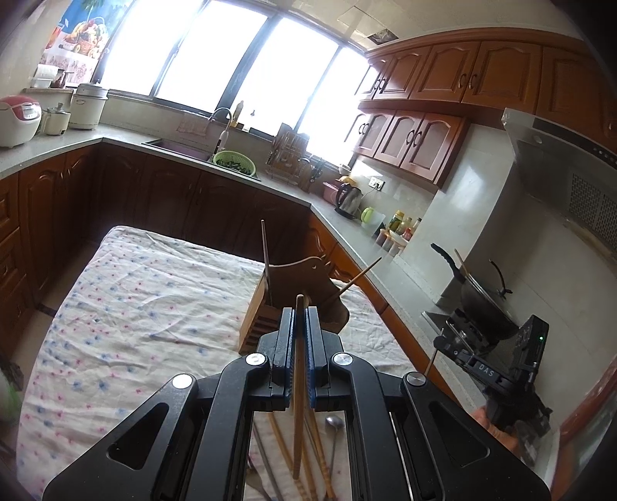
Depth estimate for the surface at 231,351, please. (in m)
0.37 metres

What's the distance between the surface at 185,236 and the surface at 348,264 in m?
1.01 metres

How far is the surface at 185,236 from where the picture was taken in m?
1.40 metres

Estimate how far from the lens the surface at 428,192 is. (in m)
1.34 metres

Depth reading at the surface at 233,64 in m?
1.50 metres

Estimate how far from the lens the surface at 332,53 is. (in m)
1.61 metres

